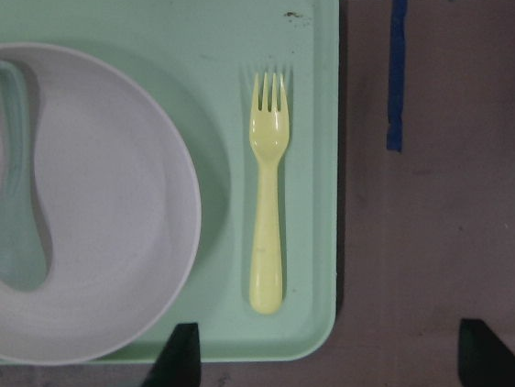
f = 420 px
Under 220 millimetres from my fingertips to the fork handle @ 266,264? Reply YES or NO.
YES.
